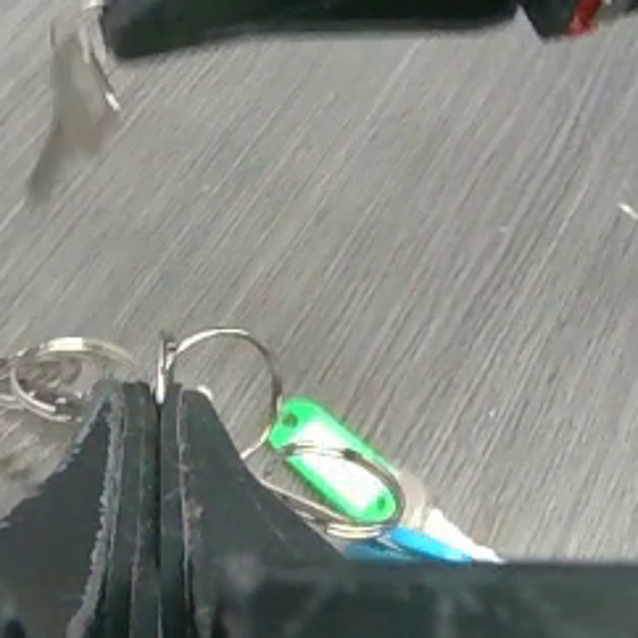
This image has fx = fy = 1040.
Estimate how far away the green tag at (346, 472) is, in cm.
32.3
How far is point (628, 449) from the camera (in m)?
0.343
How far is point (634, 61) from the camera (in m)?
0.437
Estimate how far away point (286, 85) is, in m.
0.407
